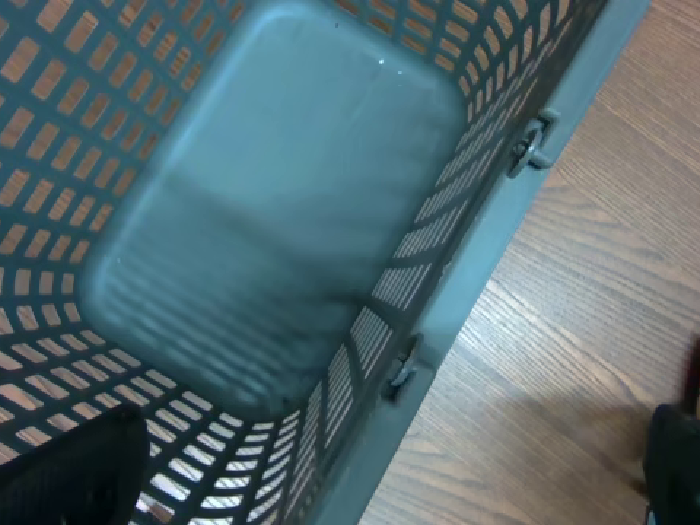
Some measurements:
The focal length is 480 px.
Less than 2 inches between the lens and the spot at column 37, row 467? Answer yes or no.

No.

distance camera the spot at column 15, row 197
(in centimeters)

34.1 centimeters.

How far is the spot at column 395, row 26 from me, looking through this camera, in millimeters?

418 millimeters.

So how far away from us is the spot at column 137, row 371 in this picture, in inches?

16.1 inches.

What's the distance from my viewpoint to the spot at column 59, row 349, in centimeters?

37.4 centimeters.

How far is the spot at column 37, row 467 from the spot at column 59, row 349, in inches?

13.8 inches.

